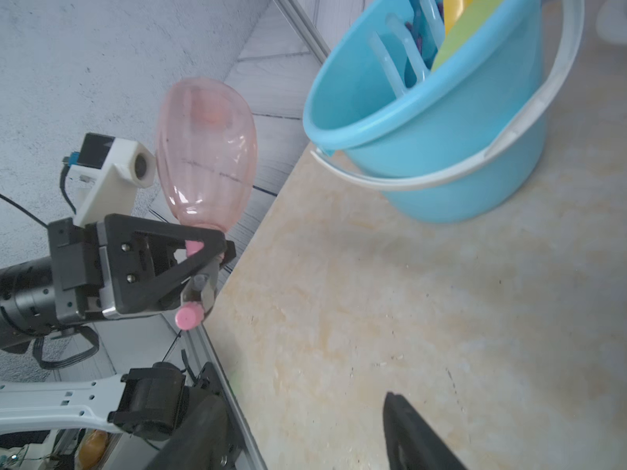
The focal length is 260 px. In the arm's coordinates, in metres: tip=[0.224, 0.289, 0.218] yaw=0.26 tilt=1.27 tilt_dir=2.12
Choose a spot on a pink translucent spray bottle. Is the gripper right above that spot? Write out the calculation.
Pink translucent spray bottle: pixel (198, 96)
Spot straight below the gripper: (473, 448)
Gap right in the picture ≈ -0.049 m
Gap up in the picture ≈ 0.190 m
Picture right, in the arm's axes = (cos(yaw), sin(yaw)) = (cos(0.26), sin(0.26)) = (0.966, 0.257)
Picture up, in the arm's axes = (-sin(yaw), cos(yaw)) = (-0.257, 0.966)
Move = gap right * picture right + gap up * picture up = -0.049 * (0.966, 0.257) + 0.190 * (-0.257, 0.966) = (-0.096, 0.171) m
Goal = tip + move = (0.224, 0.289) + (-0.096, 0.171) = (0.128, 0.460) m
Distance to move = sqrt((-0.096)^2 + 0.171^2) = 0.196 m
Lined up (within 0.02 m)? 0.196 >= 0.02, so no
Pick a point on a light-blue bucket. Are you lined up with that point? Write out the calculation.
Light-blue bucket: pixel (444, 145)
Spot straight below the gripper: (473, 448)
Gap right in the picture ≈ 0.076 m (measured in the arm's xy plane; from this camera angle, the point appears left of the landing spot)
Gap up in the picture ≈ 0.163 m
Picture right, in the arm's axes = (cos(yaw), sin(yaw)) = (cos(0.26), sin(0.26)) = (0.966, 0.257)
Picture up, in the arm's axes = (-sin(yaw), cos(yaw)) = (-0.257, 0.966)
Move = gap right * picture right + gap up * picture up = 0.076 * (0.966, 0.257) + 0.163 * (-0.257, 0.966) = (0.032, 0.177) m
Goal = tip + move = (0.224, 0.289) + (0.032, 0.177) = (0.256, 0.466) m
Distance to move = sqrt(0.032^2 + 0.177^2) = 0.180 m
Lined up (within 0.02 m)? 0.180 >= 0.02, so no
